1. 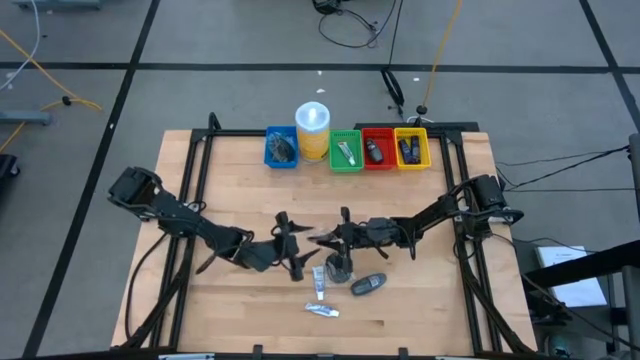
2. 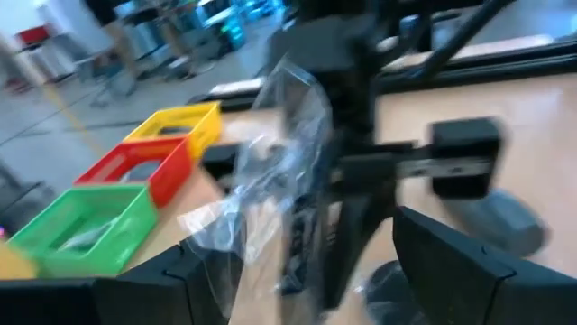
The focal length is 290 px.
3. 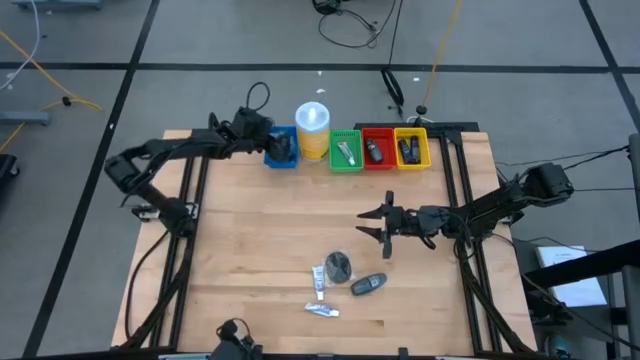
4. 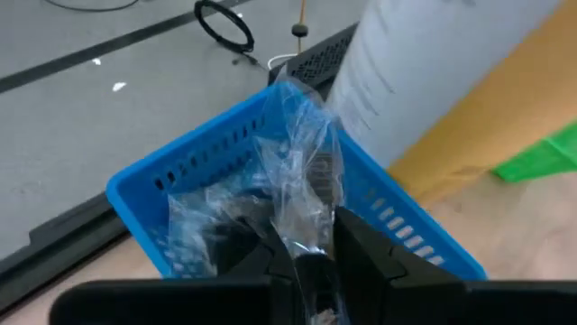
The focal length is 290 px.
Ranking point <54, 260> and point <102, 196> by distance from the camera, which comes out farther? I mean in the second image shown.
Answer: point <102, 196>
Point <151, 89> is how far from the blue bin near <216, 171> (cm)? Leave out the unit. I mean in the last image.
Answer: 131.0
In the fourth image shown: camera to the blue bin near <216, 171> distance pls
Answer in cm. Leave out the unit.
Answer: 18.1
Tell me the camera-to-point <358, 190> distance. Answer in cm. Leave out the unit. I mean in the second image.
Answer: 15.5
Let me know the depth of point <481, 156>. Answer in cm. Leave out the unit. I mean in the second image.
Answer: 13.9
